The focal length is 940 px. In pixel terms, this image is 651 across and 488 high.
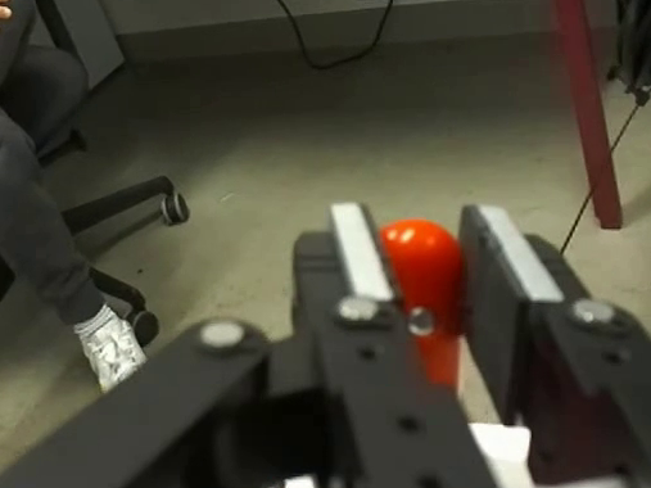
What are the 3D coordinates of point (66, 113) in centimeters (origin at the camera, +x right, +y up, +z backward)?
(-49.8, 25.0, -175.7)

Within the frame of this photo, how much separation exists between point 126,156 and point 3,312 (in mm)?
720

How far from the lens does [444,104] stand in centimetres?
228.8

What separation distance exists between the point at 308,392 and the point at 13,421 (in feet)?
5.73

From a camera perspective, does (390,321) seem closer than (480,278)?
Yes

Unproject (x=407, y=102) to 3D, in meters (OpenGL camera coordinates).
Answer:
(0.203, 0.357, -2.363)

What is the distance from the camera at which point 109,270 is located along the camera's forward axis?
214.3 cm

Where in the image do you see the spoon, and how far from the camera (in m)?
(428,272), 0.164 m

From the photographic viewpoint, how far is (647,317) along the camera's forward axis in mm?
1539

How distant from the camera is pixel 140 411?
4.23 inches

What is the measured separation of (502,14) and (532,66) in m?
0.25

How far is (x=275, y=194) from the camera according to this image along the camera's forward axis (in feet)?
7.15

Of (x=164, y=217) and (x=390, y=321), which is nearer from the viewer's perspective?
(x=390, y=321)

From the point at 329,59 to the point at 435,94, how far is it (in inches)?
19.31

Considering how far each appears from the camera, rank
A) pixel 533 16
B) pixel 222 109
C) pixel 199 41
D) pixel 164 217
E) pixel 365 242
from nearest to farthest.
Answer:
pixel 365 242 < pixel 164 217 < pixel 533 16 < pixel 222 109 < pixel 199 41

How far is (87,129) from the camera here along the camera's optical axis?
2.91 metres

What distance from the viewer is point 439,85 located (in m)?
2.39

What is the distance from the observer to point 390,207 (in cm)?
199.1
